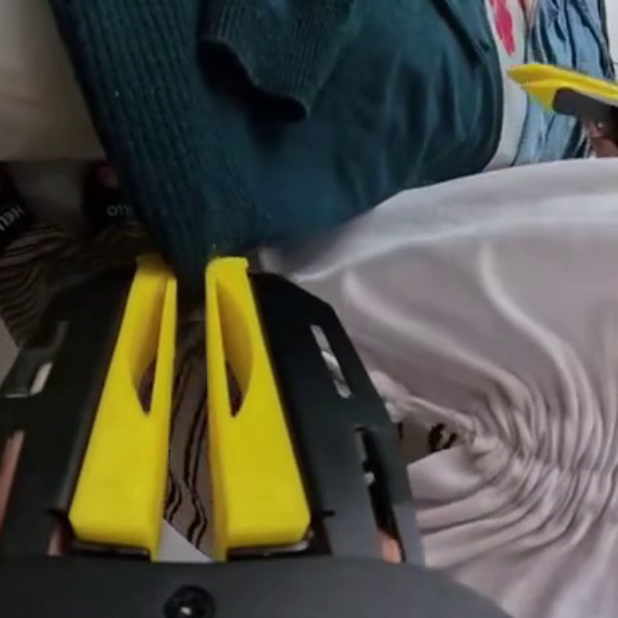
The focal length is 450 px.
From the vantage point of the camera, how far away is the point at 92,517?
0.06m

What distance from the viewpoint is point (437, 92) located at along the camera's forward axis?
0.30 meters

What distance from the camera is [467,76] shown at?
0.35 metres

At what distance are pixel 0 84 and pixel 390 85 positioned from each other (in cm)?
21.8

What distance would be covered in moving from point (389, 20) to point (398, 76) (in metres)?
0.04

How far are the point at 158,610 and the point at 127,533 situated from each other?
0.02 m

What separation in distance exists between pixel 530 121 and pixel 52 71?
642 mm

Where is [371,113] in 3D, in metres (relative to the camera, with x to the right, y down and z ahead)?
(0.039, -0.109, 0.244)

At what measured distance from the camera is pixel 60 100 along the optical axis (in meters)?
0.12

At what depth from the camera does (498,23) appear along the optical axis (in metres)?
0.47

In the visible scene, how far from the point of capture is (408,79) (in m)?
0.27

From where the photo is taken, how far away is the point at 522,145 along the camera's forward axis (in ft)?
1.90

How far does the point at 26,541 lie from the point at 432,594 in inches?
2.28

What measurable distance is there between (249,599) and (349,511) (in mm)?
23

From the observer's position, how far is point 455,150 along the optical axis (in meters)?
0.36

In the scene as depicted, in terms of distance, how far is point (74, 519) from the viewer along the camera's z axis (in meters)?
0.06

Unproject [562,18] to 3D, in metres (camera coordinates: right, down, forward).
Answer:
(0.459, -0.457, 0.615)

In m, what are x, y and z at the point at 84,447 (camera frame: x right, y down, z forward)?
(-0.036, 0.024, 0.067)
